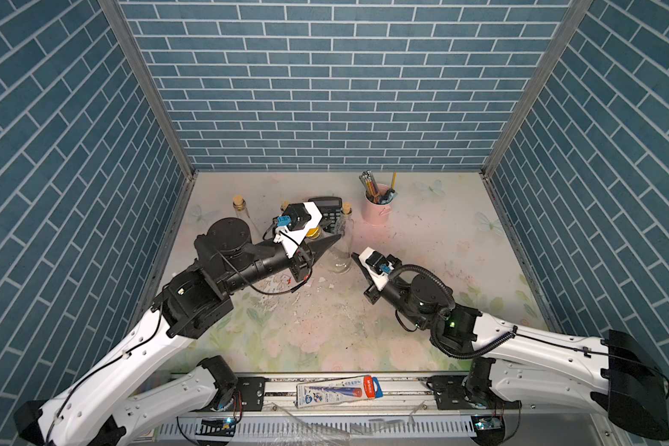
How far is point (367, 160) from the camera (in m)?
1.243
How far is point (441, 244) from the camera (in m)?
1.033
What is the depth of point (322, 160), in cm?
123.9
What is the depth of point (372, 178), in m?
0.991
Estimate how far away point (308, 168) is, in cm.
127.3
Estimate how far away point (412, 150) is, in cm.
120.3
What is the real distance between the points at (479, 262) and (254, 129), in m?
0.877
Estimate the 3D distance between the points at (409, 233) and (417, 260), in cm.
11.2
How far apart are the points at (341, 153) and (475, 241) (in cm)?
56.9
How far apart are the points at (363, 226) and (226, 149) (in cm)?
59.6
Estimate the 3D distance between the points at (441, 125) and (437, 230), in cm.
37.5
